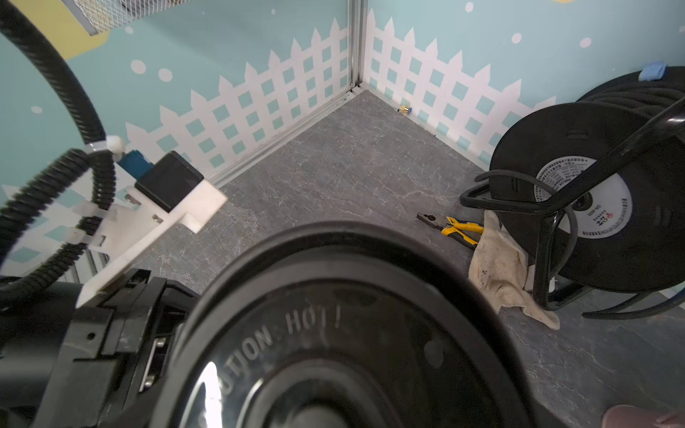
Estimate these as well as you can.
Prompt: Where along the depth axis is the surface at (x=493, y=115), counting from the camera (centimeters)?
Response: That's 49.6 cm.

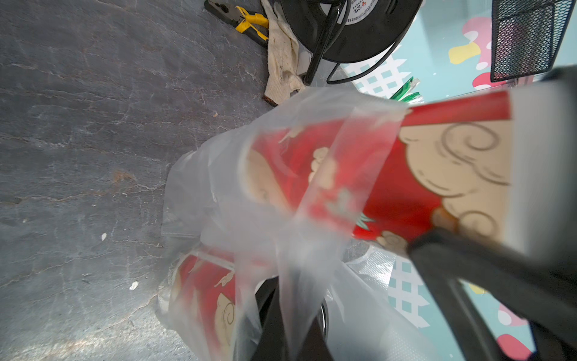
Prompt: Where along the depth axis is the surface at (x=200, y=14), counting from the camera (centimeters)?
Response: That's 29.4 cm.

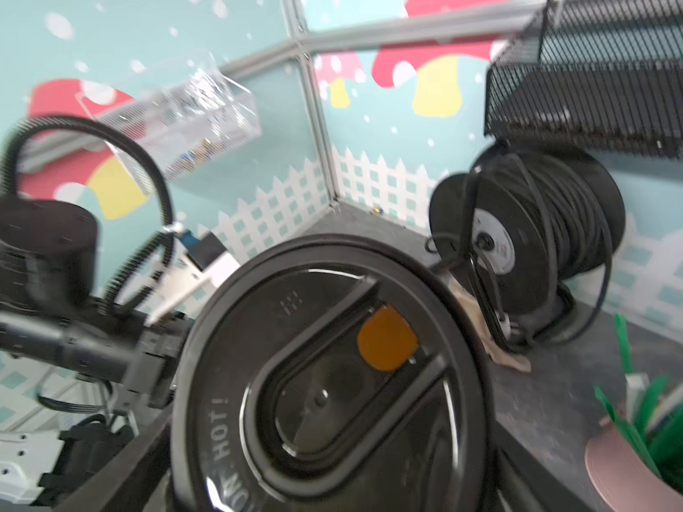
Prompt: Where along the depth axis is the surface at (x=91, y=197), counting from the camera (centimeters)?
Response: That's 52.8 cm.

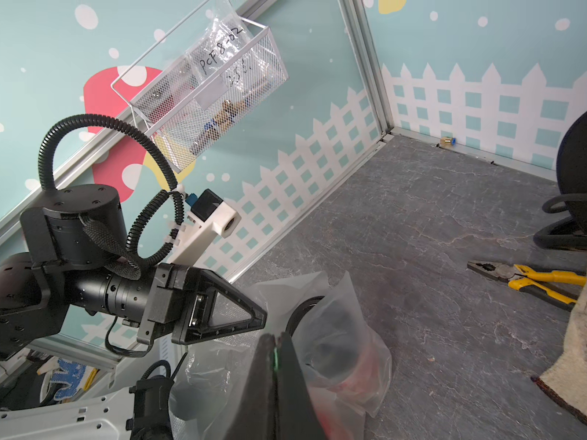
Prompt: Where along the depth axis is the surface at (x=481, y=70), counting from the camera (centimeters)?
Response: That's 45.4 cm.

